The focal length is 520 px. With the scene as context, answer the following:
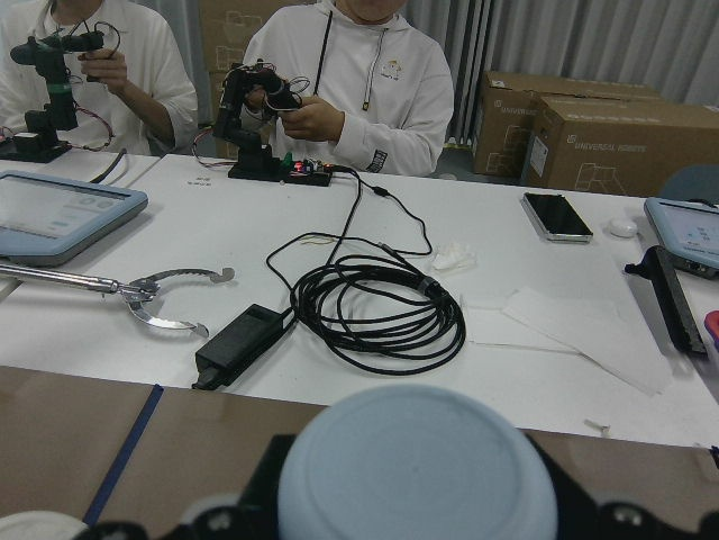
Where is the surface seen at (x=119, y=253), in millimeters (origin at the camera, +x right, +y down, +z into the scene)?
(-358, -24, 773)

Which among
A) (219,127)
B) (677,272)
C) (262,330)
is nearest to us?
(262,330)

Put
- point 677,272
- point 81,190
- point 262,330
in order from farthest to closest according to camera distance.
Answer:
point 81,190
point 677,272
point 262,330

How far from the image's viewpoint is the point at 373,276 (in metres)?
0.741

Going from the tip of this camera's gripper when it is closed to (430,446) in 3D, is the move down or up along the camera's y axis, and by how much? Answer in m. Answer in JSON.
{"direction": "up", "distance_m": 0.018}

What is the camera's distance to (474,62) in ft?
9.678

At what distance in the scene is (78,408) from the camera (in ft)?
1.439

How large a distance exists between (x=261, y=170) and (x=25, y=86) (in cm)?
77.1

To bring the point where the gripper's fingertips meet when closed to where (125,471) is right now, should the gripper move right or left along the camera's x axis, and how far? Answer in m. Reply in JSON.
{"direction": "left", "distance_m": 0.191}

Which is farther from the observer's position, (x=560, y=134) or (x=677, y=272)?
(x=560, y=134)

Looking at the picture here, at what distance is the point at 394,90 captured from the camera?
4.174 feet

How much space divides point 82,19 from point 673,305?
140.5 centimetres

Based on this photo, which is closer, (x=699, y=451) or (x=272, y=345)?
(x=699, y=451)

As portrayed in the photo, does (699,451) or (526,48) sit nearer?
(699,451)

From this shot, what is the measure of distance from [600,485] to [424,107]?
41.53 inches

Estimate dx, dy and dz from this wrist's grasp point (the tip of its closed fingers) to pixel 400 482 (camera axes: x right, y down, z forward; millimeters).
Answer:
(-4, -13, -50)

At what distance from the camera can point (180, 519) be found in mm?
365

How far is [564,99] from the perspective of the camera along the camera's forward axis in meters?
2.564

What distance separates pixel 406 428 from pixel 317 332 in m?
0.520

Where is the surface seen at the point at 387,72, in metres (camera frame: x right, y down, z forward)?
(0.061, -0.478, 1.267)

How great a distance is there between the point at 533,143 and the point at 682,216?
183.4 cm

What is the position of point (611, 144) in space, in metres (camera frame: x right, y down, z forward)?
(1.123, -0.564, 2.347)

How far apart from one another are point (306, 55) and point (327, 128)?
0.851ft

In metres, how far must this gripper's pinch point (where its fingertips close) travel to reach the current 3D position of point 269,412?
0.307

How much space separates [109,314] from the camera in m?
0.658

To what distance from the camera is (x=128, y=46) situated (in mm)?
1296

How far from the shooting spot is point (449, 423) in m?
0.124
